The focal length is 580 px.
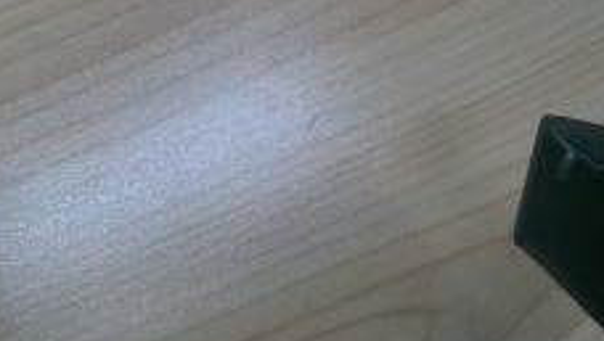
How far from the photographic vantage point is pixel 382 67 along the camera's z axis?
0.13m

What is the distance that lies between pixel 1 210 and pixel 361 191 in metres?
0.07

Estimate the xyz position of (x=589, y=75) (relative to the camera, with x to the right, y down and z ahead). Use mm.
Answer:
(65, -22, 145)

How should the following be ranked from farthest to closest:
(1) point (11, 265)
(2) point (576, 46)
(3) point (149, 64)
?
(2) point (576, 46) → (3) point (149, 64) → (1) point (11, 265)

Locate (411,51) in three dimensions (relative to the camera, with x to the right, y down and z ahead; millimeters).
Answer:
(24, -27, 133)

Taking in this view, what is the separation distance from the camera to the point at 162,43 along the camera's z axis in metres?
0.12

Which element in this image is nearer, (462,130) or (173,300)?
(173,300)

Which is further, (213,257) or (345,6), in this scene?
(345,6)

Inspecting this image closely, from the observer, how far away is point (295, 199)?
0.368ft

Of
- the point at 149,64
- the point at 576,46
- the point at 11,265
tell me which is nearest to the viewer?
the point at 11,265

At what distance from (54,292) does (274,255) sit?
0.129ft

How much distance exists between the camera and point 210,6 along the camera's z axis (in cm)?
12.2

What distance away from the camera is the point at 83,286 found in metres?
0.10

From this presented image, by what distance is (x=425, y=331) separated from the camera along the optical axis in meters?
0.11

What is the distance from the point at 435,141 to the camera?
0.13 metres

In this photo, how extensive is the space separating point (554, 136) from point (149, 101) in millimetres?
69

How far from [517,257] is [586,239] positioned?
0.04 m

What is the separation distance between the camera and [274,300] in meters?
0.10

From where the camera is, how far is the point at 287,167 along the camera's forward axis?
11.4 cm

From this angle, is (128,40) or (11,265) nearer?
(11,265)

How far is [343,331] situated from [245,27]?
65 mm

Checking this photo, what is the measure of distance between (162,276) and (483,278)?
0.06 metres

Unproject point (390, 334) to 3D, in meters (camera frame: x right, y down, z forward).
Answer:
(0.015, 0.029, 0.108)
